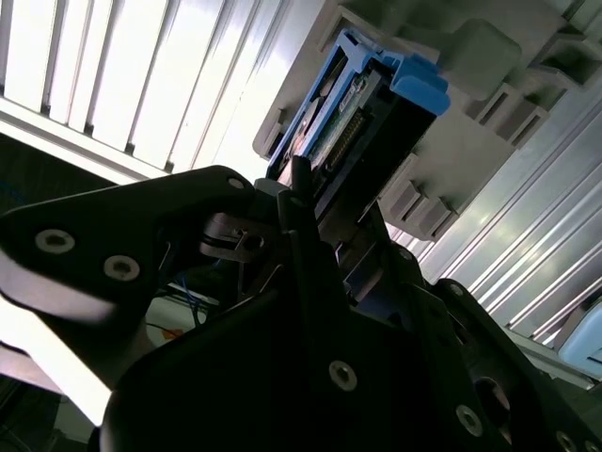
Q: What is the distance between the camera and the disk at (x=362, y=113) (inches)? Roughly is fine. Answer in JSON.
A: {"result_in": 5}
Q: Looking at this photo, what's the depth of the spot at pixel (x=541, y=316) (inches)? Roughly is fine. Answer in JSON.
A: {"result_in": 18}
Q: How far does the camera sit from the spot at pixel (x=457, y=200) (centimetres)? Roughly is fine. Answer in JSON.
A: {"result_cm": 36}
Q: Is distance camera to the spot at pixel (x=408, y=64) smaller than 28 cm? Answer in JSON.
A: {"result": true}
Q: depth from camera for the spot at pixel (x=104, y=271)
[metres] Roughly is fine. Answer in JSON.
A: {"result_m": 0.07}
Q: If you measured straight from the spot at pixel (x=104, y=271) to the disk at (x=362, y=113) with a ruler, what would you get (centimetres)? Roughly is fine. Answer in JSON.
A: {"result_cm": 10}
